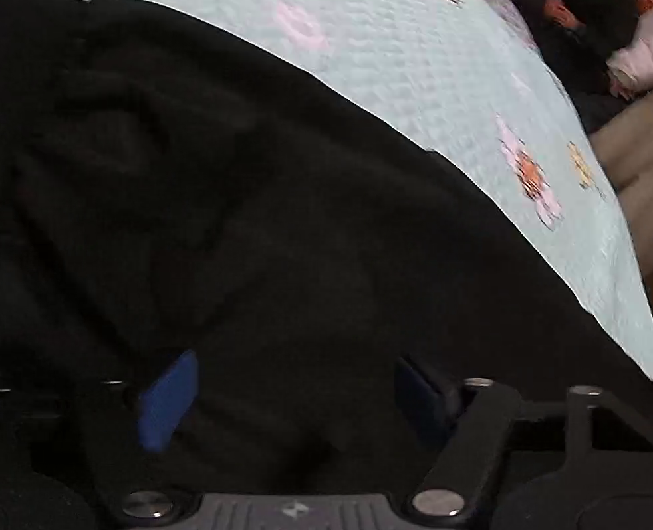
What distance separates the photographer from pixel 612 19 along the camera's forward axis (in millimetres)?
1686

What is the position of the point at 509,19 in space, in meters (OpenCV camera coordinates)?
(0.488, -0.631, 1.132)

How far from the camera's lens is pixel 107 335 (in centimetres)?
14.1

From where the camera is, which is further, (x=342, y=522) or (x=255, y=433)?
(x=255, y=433)

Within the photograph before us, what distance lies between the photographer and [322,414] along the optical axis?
18.9 cm

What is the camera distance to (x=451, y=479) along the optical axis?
7.1cm

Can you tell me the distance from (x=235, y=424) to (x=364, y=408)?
5.9 centimetres

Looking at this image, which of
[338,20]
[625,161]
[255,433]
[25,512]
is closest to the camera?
[25,512]

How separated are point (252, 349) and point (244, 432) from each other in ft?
0.10

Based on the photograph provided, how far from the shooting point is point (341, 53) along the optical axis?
0.38 metres

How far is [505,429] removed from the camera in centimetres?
8.2

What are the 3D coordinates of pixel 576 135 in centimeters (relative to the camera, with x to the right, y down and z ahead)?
(55.0, -27.5, 96.9)

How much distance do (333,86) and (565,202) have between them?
0.48m

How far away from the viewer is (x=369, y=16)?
462 mm

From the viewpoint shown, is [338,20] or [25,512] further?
[338,20]

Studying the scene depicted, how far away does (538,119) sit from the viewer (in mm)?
776

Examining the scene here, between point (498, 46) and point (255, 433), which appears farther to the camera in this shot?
point (498, 46)

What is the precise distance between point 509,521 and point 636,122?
4.015 ft

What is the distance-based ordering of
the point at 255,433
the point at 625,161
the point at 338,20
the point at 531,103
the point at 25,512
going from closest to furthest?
the point at 25,512 < the point at 255,433 < the point at 338,20 < the point at 531,103 < the point at 625,161

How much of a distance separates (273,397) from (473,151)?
38.9cm

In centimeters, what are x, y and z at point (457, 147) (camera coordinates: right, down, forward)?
(12.7, -11.3, 46.5)

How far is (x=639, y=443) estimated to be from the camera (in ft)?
0.25

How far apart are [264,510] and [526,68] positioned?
1047mm
